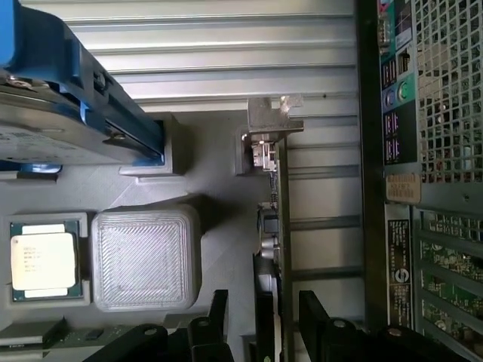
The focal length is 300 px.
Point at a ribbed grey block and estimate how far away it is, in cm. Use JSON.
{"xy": [147, 256], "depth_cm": 7.9}
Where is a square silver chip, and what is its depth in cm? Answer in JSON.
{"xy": [43, 260], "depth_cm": 19.8}
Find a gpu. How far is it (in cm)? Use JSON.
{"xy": [275, 219], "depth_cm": 14.9}
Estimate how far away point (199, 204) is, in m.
0.215
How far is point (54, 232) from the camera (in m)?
0.200
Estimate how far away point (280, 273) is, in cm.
14.8
